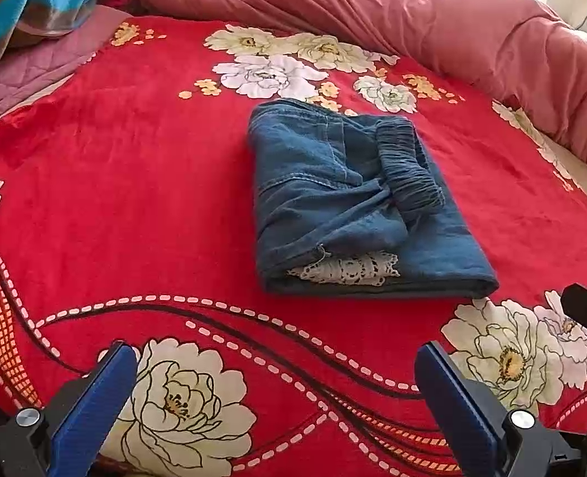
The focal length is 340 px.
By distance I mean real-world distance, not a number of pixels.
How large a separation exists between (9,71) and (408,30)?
2.344 ft

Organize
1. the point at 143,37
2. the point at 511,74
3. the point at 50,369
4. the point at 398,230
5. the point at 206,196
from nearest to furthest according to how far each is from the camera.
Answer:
the point at 50,369, the point at 398,230, the point at 206,196, the point at 143,37, the point at 511,74

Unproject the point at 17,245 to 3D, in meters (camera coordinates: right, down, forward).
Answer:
(-0.203, 0.002, 0.194)

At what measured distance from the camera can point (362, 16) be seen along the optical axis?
0.571 m

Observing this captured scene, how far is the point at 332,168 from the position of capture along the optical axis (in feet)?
0.758

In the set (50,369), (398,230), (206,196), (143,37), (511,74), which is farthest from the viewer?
(511,74)

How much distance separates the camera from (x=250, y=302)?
208mm

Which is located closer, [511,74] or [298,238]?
[298,238]

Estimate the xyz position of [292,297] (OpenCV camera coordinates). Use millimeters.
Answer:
(0, 37, 216)

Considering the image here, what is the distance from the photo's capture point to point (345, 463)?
0.519 ft

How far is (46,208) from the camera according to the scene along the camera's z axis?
0.225 metres

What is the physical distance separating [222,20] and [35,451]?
2.542 ft

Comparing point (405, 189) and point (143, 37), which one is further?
point (143, 37)

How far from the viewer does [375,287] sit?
221 mm

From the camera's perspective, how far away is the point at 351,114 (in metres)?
0.410

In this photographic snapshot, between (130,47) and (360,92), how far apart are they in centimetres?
39.3

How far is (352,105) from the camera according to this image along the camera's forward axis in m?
0.427

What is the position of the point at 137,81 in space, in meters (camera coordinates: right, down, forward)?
(-0.204, -0.213, 0.392)

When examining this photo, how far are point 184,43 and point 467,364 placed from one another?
602 mm

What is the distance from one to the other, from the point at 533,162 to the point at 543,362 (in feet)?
1.260

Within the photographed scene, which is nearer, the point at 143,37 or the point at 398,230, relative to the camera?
the point at 398,230

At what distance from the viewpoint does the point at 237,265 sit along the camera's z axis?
0.225 m

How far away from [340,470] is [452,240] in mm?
192
